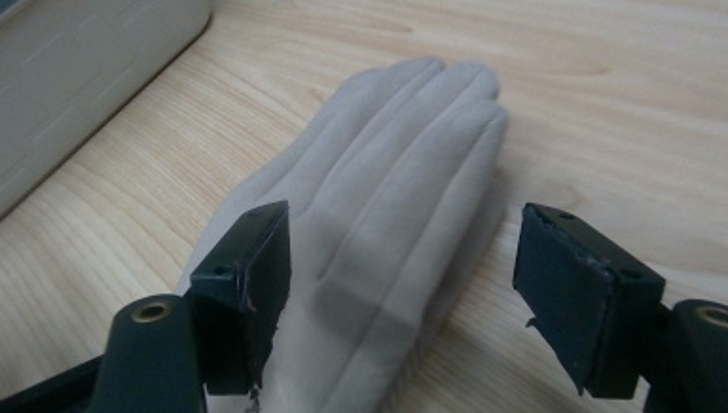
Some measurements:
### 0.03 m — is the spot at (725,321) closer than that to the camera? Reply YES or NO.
NO

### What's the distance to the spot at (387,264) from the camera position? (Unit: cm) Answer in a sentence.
The estimated depth of the spot at (387,264) from the camera is 9.7 cm.

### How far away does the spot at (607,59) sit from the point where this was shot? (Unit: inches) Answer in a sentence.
Seen from the camera, the spot at (607,59) lies at a depth of 6.9 in.

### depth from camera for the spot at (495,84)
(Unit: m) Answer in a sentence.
In camera coordinates, the spot at (495,84) has a depth of 0.122 m.

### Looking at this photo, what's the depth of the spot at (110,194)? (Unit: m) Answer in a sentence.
Measured from the camera, the spot at (110,194) is 0.222 m away.

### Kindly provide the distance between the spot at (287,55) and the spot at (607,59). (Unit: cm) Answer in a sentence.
Between the spot at (287,55) and the spot at (607,59), the distance is 16.5 cm.

